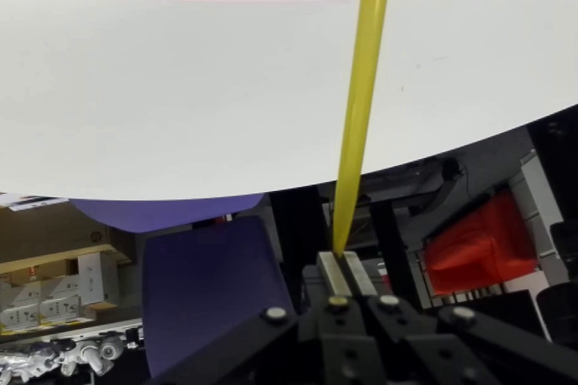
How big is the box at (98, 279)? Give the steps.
True span ≈ 24.0 cm
Edges: (97, 252), (100, 308)
Span in pixels = sqrt((100 - 97)^2 + (308 - 252)^2) = 56 px
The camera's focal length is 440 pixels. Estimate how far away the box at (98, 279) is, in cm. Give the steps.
Depth = focal length * true span / span in pixels = 440 * 24.0 / 56 = 188.6 cm
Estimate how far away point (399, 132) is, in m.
0.574
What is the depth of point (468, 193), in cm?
330.4
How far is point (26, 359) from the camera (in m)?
1.954
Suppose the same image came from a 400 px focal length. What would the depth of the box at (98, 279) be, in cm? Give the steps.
Depth = focal length * true span / span in pixels = 400 * 24.0 / 56 = 171.4 cm
